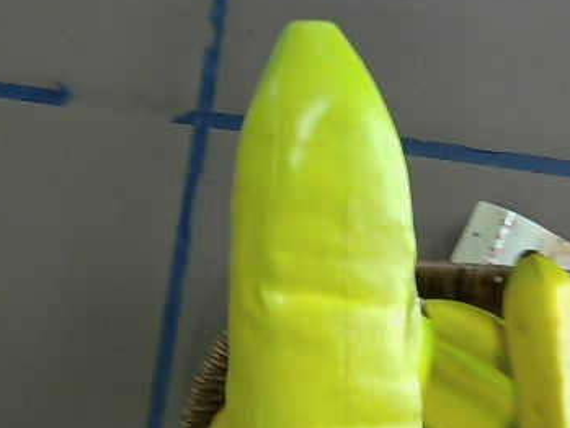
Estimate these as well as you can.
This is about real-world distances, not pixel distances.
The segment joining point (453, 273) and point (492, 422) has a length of 0.092 m.
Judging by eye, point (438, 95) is 0.462 m from the camera.
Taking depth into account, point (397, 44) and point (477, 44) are 0.047 m apart.
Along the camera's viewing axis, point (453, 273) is 0.408 m out.
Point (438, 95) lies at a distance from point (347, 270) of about 0.355 m.
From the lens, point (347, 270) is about 0.126 m away.
